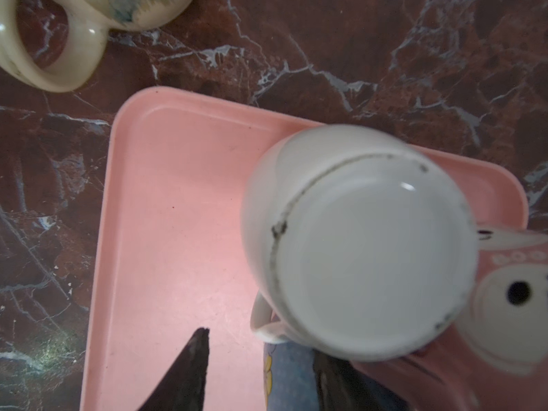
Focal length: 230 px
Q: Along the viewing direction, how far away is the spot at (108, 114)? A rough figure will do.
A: 0.15 m
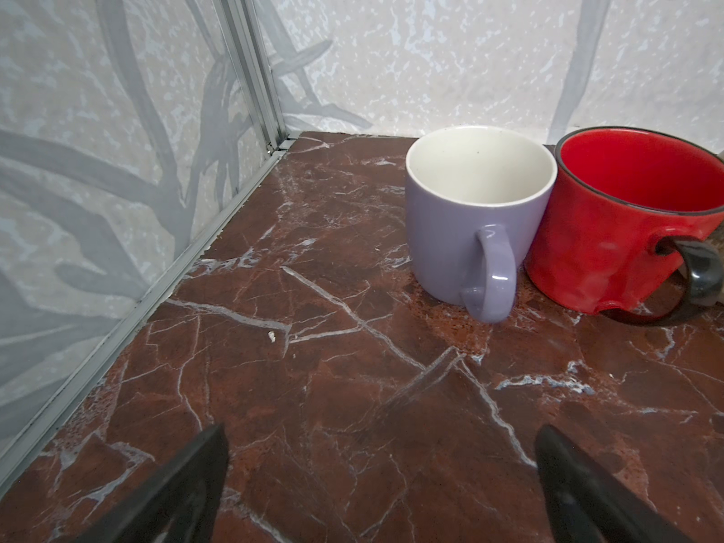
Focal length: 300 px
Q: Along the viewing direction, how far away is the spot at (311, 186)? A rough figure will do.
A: 0.33 m
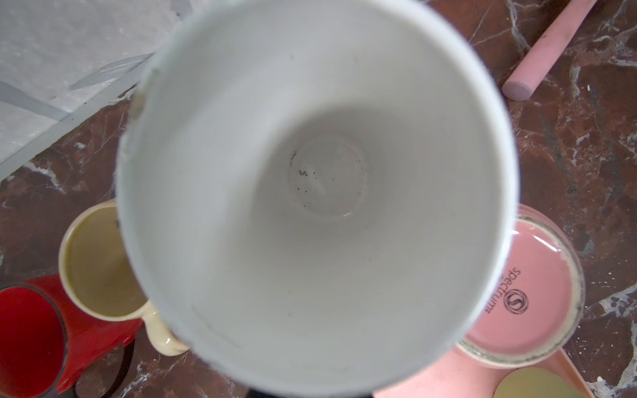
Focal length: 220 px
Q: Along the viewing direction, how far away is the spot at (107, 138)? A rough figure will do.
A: 0.27 m
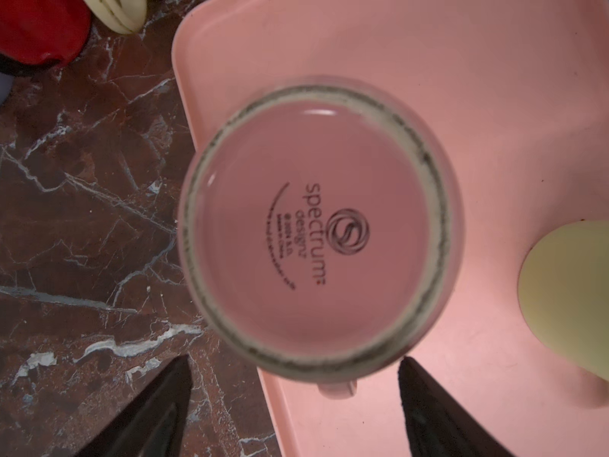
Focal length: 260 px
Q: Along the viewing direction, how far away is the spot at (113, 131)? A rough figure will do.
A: 0.22 m
